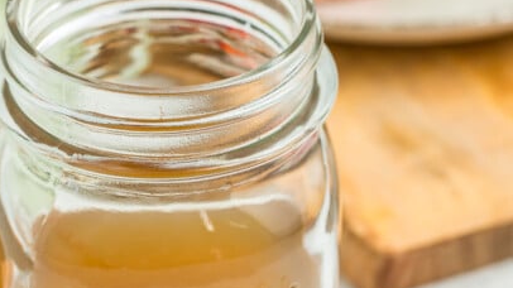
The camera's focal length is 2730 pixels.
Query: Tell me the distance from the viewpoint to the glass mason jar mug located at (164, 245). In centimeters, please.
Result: approx. 56.6 centimeters
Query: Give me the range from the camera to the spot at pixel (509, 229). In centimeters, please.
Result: approx. 69.4 centimeters
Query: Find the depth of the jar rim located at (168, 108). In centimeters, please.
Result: approx. 55.0 centimeters
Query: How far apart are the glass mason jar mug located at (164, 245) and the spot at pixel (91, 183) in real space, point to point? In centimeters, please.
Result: approx. 2.0 centimeters
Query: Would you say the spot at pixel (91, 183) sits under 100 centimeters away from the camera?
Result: yes
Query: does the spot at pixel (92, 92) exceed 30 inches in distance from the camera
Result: no
